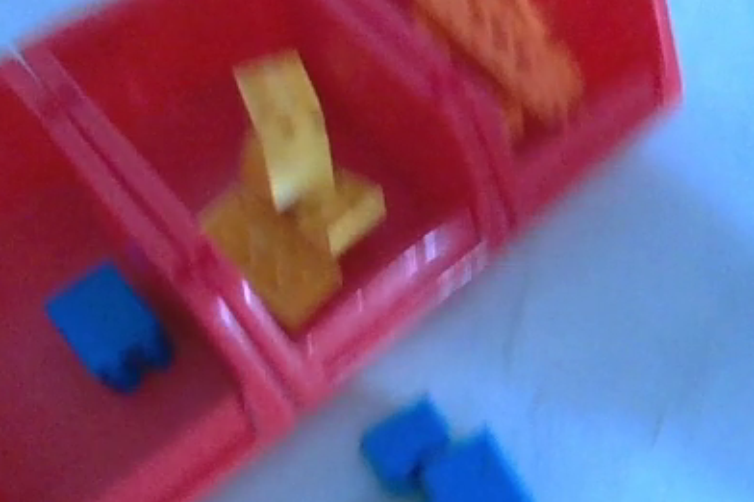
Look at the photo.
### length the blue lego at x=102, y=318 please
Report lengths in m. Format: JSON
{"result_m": 0.046}

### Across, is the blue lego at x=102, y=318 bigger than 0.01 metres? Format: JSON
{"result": true}

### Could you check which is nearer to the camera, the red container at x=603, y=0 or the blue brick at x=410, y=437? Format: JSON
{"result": "blue brick"}

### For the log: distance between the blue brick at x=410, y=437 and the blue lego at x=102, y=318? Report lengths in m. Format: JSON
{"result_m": 0.132}

